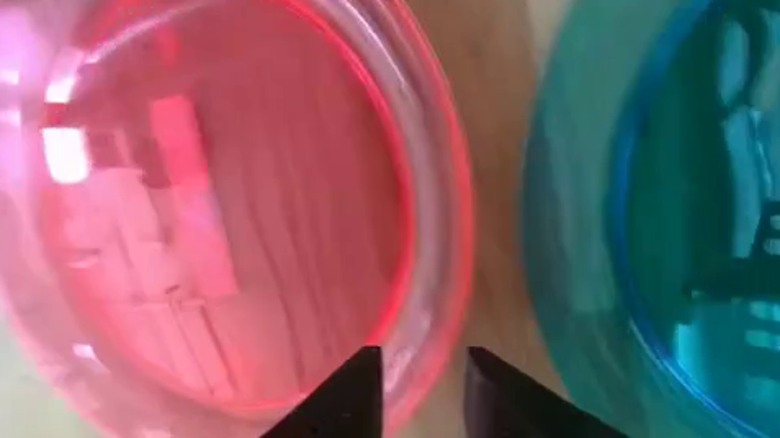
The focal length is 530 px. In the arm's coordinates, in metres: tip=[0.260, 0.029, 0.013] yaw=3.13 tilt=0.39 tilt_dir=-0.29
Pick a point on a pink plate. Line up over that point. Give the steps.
Pink plate: pixel (208, 226)
Spot straight below the gripper: (459, 332)
Error right in the picture ≈ -0.073 m
Error up in the picture ≈ 0.024 m
Picture right, in the arm's axes = (cos(yaw), sin(yaw)) = (cos(3.13), sin(3.13)) = (-1.000, 0.012)
Picture up, in the arm's axes = (-sin(yaw), cos(yaw)) = (-0.012, -1.000)
Move = error right × picture right + error up × picture up = -0.073 × (-1.000, 0.012) + 0.024 × (-0.012, -1.000) = (0.073, -0.025) m
New position = tip + move = (0.260, 0.029) + (0.073, -0.025) = (0.333, 0.004) m
Distance to move = √(0.073² + (-0.025)²) = 0.077 m
Lined up before the move (within 0.02 m)? 0.077 ≥ 0.02, so no
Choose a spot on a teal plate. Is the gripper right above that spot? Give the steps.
Teal plate: pixel (739, 226)
Spot straight below the gripper: (459, 332)
Error right in the picture ≈ 0.057 m
Error up in the picture ≈ 0.029 m
Picture right, in the arm's axes = (cos(yaw), sin(yaw)) = (cos(3.13), sin(3.13)) = (-1.000, 0.012)
Picture up, in the arm's axes = (-sin(yaw), cos(yaw)) = (-0.012, -1.000)
Move = error right × picture right + error up × picture up = 0.057 × (-1.000, 0.012) + 0.029 × (-0.012, -1.000) = (-0.057, -0.028) m
New position = tip + move = (0.260, 0.029) + (-0.057, -0.028) = (0.203, 0.001) m
Distance to move = √((-0.057)² + (-0.028)²) = 0.064 m
Lined up (within 0.02 m)? 0.064 ≥ 0.02, so no
